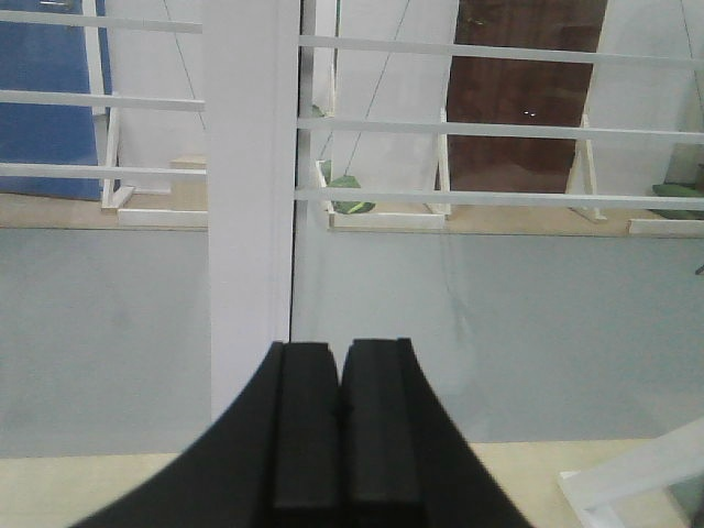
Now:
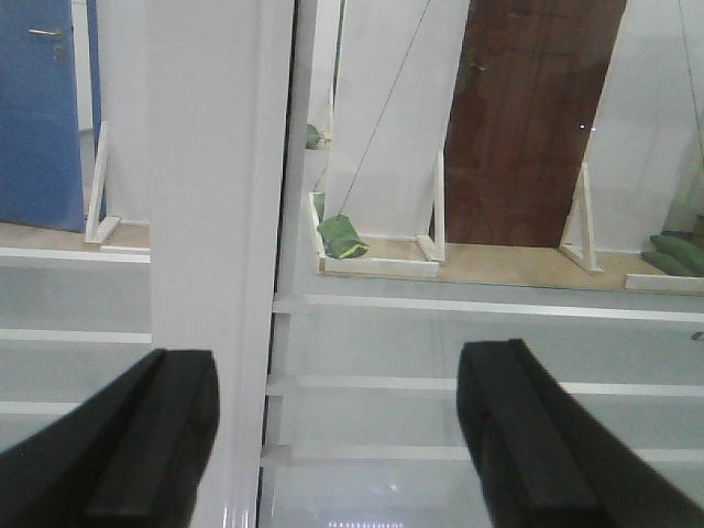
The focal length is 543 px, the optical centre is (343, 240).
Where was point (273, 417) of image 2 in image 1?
[308, 145]
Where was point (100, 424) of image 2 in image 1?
on the gripper
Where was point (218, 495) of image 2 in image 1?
[264, 217]
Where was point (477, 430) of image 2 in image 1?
on the gripper
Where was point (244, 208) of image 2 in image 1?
out of view
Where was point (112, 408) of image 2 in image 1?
on the gripper
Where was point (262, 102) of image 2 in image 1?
out of view
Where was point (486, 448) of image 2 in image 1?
on the gripper
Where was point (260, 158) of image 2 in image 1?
out of view
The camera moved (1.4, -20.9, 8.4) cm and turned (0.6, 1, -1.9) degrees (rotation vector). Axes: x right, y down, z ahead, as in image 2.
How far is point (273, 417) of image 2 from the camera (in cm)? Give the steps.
Match in image 1: (308, 145)
Lens distortion: small
With the camera's turn undone = (308, 145) rotated by (-0.6, -1, 1.9) degrees = (302, 149)
Parallax in y = 149 - 417 = -268 px
Pixels from centre = 149 - 240 = -91 px
Depth = (focal length * move down - pixels from centre * move ahead) / parallax = (543 * (-20.9) - (-91) * 8.4) / (-268) = (-11348.7 - (-764.4)) / (-268) = -10584.3 / (-268) = 39.5 cm
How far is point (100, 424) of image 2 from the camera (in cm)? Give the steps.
Match in image 1: it moves with the camera, so can't triangulate
Estimated depth: about 8.5 cm
